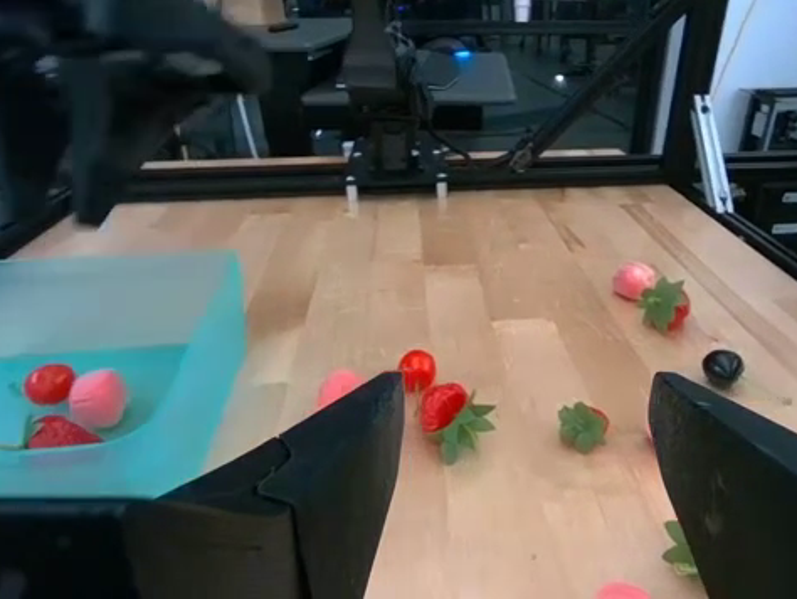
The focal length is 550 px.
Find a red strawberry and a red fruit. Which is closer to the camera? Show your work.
Red strawberry: pixel (665, 302), depth ≈ 39.4 cm
Red fruit: pixel (47, 386), depth ≈ 31.1 cm
Compare the depths: 31.1 < 39.4
Closer to the camera: red fruit
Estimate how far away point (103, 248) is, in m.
0.520
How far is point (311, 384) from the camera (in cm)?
34.6
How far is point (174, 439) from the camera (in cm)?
24.4
